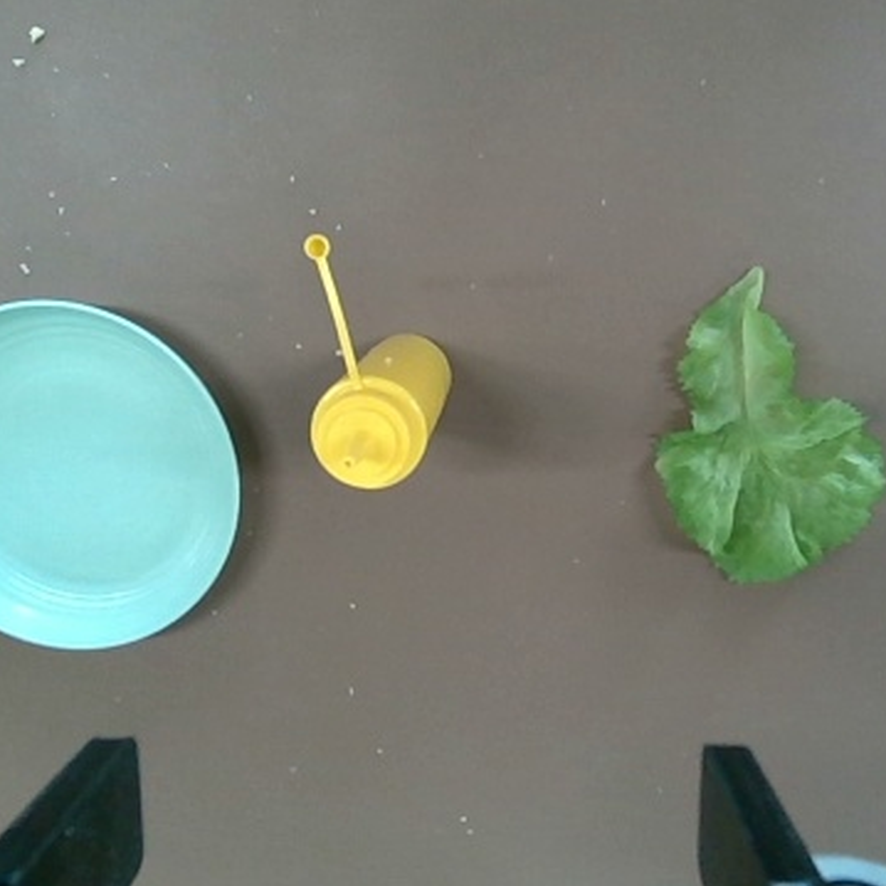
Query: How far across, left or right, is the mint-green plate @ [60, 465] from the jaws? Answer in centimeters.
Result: left by 23.1 centimeters
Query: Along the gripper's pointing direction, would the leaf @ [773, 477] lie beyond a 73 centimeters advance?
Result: nope
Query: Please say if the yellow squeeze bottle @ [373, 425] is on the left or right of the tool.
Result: left
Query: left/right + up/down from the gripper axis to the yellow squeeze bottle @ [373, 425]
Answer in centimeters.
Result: left by 3.4 centimeters, up by 3.2 centimeters
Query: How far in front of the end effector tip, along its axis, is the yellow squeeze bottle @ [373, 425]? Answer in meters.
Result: 0.218 meters
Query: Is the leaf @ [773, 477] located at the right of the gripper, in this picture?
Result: yep
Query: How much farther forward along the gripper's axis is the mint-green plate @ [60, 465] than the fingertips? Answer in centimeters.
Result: 38.0 centimeters
